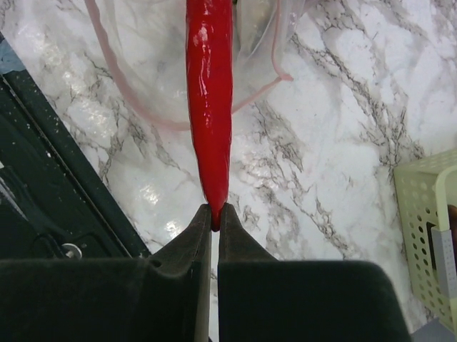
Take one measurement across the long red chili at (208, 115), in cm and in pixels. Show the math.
True span ≈ 2.4 cm
Edges: (189, 115), (230, 115)
Apparent span = 230 - 189 = 41 px
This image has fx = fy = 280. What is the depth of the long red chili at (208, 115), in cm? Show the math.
Distance from the camera = focal length × true span / apparent span = 280 × 2.4 / 41 = 16.4 cm
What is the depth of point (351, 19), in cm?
32.8
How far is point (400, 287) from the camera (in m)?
0.386
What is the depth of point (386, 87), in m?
0.345
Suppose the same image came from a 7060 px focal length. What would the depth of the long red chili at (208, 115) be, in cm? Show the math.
Distance from the camera = focal length × true span / apparent span = 7060 × 2.4 / 41 = 413.3 cm
